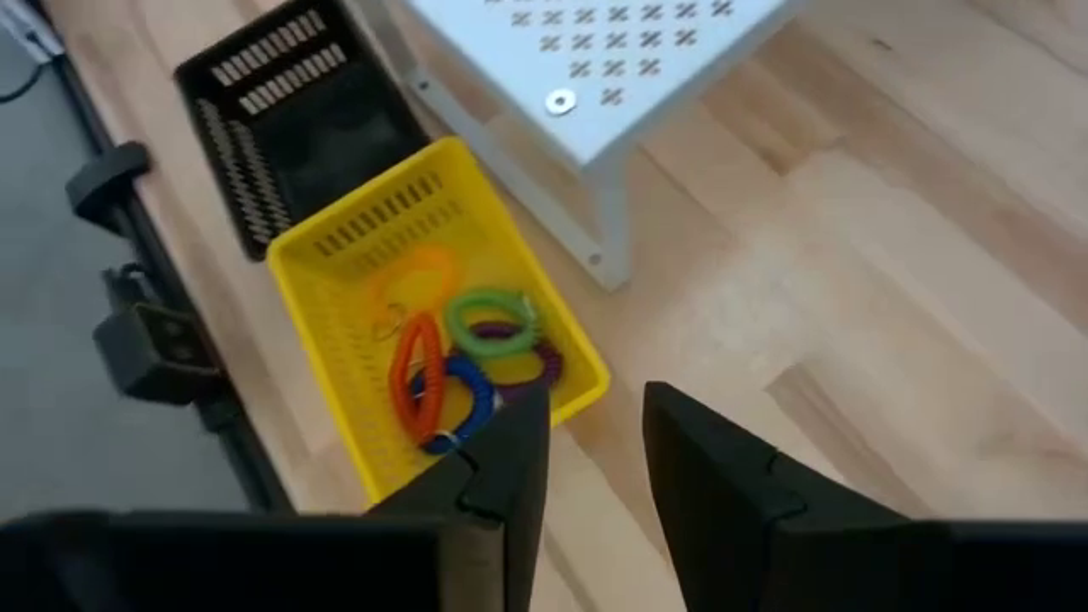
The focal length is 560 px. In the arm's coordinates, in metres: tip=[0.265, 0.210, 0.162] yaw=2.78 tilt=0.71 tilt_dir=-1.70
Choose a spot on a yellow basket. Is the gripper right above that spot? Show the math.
Yellow basket: at (332, 255)
Going straight down, the gripper lands at: (633, 458)
Gap right in the image ≈ -0.155 m
Gap up in the image ≈ 0.106 m
Image right, in the arm's axes = (cos(yaw), sin(yaw)) = (cos(2.78), sin(2.78)) = (-0.935, 0.354)
Image up, in the arm's axes = (-sin(yaw), cos(yaw)) = (-0.354, -0.935)
Move = gap right × image right + gap up × image up = -0.155 × (-0.935, 0.354) + 0.106 × (-0.354, -0.935) = (0.107, -0.154) m
Goal = tip + move = (0.265, 0.210) + (0.107, -0.154) = (0.372, 0.056) m
Distance to move = √(0.107² + (-0.154)²) = 0.188 m
Lined up (within 0.02 m)? 0.188 ≥ 0.02, so no
